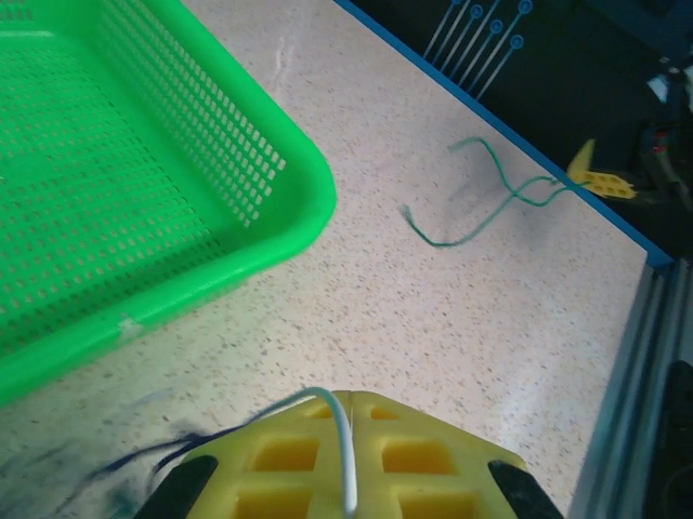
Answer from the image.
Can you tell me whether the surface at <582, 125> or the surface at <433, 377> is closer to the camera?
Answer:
the surface at <433, 377>
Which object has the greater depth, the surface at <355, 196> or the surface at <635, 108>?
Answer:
the surface at <635, 108>
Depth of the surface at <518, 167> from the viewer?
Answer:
around 55.5 cm
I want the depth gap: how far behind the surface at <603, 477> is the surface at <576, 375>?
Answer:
around 5.1 cm
